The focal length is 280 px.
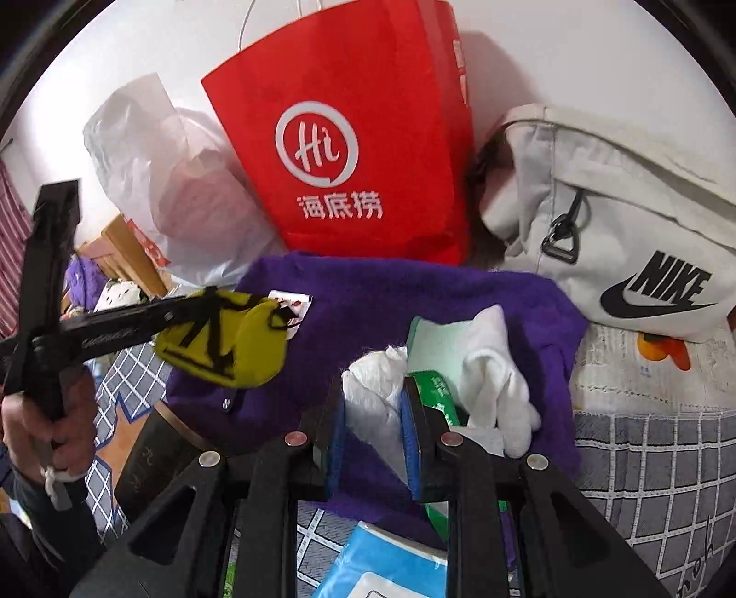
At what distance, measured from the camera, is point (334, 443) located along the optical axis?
0.078 meters

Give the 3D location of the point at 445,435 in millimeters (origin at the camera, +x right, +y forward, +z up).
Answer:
(21, 77, -36)

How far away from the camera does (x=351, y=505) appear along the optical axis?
14.4 centimetres

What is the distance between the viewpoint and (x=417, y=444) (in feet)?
0.244

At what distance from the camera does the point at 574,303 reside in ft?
0.651

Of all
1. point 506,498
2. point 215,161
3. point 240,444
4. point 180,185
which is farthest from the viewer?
point 215,161

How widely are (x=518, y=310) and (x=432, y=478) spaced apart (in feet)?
0.623

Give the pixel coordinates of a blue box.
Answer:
(382, 566)

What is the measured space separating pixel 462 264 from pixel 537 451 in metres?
0.183

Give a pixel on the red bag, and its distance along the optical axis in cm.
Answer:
[350, 138], 19.4 cm

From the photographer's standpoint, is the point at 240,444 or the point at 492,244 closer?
the point at 240,444

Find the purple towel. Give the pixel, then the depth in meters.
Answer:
(414, 295), 0.265 meters

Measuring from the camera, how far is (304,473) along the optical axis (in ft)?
0.215

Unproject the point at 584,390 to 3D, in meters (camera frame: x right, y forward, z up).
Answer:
(0.172, 0.178, -0.063)

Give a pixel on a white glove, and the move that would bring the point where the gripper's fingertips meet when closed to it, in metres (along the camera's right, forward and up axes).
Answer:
(497, 382), offset (0.072, 0.025, -0.005)

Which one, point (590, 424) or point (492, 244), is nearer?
point (590, 424)

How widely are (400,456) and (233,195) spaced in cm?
34.8

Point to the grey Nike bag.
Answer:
(621, 221)

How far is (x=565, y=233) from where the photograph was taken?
0.596 feet

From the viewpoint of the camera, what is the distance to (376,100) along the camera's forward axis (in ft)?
0.530

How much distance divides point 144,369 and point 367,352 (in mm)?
345

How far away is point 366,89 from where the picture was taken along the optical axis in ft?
0.511
